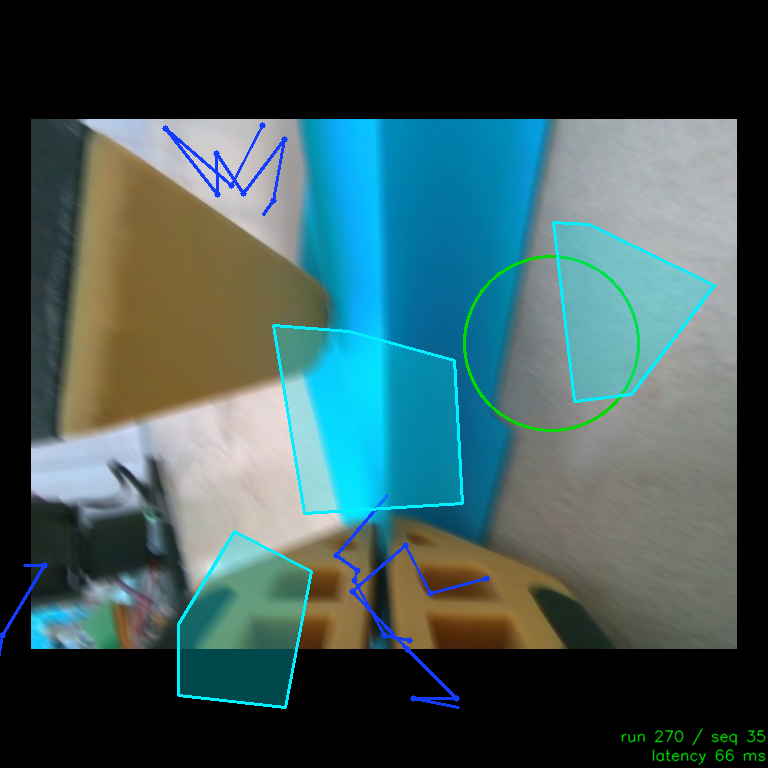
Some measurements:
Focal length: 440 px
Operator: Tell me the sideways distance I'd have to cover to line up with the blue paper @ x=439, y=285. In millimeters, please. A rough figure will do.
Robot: right by 10mm
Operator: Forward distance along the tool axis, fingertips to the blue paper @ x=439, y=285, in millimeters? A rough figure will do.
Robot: 11mm
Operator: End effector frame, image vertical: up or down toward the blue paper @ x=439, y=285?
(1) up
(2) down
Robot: (1) up
